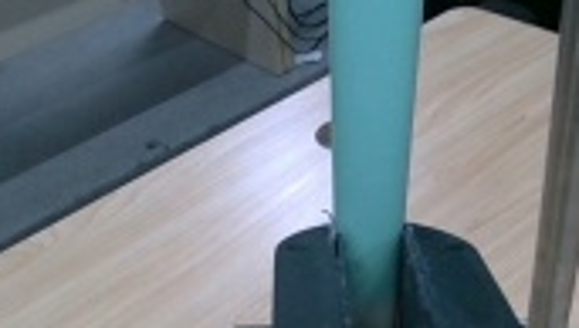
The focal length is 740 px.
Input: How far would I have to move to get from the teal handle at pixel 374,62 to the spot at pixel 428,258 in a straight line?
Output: 2.6 centimetres
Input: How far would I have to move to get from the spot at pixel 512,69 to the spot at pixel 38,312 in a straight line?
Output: 45.1 centimetres
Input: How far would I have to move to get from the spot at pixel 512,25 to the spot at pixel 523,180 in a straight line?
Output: 24.7 centimetres
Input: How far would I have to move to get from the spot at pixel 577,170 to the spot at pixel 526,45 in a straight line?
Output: 45.8 centimetres
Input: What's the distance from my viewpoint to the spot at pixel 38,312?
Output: 48.8 centimetres
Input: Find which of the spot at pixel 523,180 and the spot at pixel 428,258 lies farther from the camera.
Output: the spot at pixel 523,180
